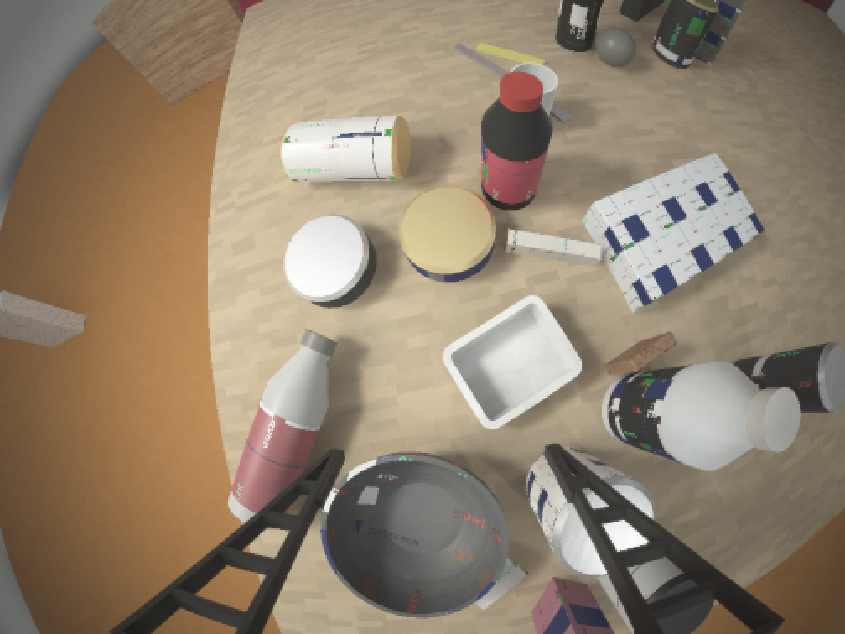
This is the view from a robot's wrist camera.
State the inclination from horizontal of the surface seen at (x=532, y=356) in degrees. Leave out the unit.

0

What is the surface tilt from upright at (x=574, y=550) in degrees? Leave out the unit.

90

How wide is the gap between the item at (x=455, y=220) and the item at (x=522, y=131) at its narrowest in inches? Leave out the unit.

0.5

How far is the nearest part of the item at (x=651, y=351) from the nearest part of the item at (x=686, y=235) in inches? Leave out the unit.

1.1

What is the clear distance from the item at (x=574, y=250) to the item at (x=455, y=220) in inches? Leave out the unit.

0.4

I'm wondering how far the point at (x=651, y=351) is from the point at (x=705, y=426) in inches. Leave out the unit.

3.9

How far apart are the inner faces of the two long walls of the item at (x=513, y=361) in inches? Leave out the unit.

2.4

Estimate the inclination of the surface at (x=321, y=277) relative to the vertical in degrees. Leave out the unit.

90

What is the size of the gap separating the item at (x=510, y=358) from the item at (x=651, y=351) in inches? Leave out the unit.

1.3

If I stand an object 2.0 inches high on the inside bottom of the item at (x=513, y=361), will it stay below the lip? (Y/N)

N

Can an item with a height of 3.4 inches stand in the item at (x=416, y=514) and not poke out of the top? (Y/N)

N

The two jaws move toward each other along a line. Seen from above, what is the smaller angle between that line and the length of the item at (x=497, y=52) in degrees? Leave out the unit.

27

